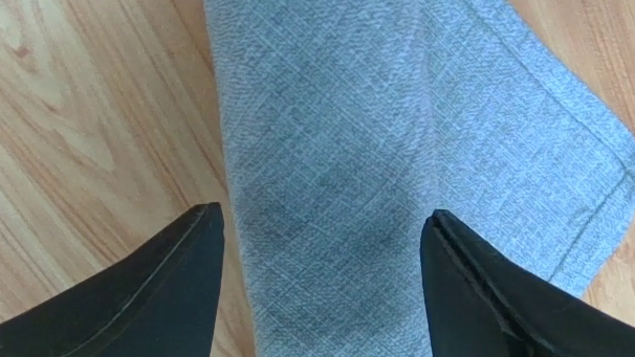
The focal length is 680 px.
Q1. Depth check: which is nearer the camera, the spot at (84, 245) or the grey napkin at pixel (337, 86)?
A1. the grey napkin at pixel (337, 86)

